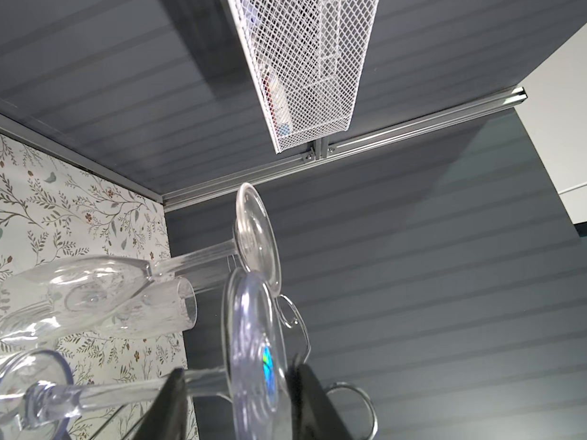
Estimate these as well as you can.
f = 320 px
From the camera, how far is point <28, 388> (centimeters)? Its depth is about 12.3 centimeters.
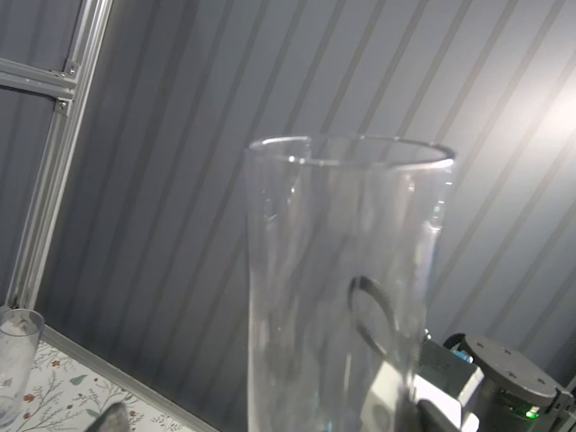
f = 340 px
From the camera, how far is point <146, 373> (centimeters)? Its depth is about 71.9 centimeters.
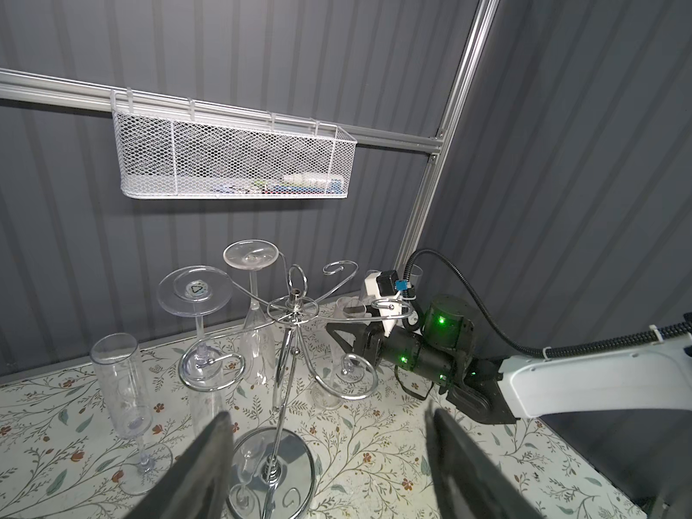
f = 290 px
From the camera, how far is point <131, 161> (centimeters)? Its depth is about 37.4 centimeters.
